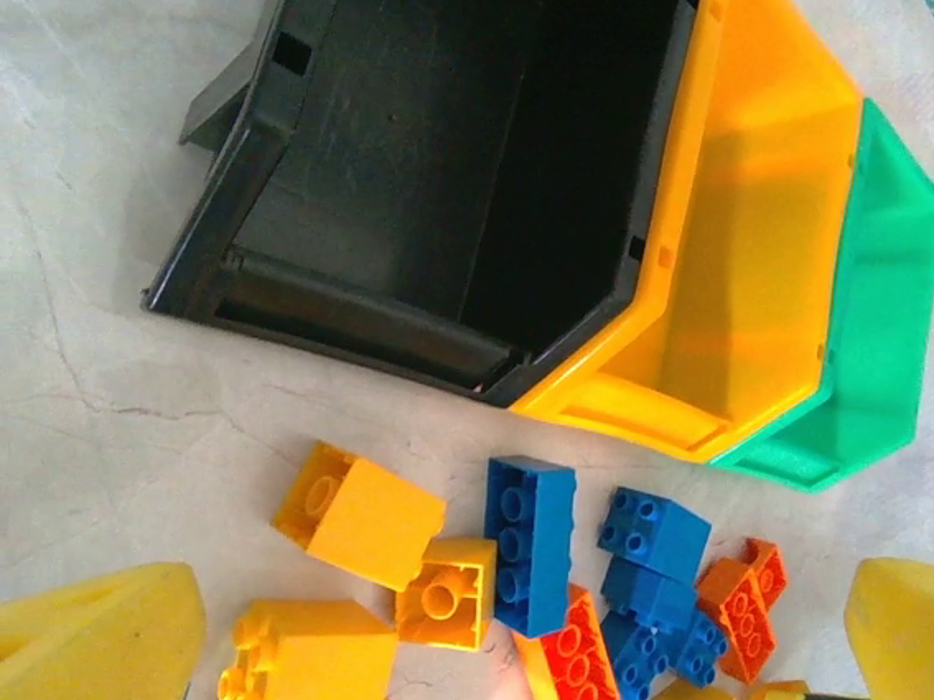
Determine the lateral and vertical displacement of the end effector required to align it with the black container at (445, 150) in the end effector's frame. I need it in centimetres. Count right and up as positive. -2.7, +3.3
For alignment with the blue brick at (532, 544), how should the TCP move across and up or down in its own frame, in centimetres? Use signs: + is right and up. +0.5, -10.2
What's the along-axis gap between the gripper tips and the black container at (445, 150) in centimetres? 18.3
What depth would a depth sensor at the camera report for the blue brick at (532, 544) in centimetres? 24.6
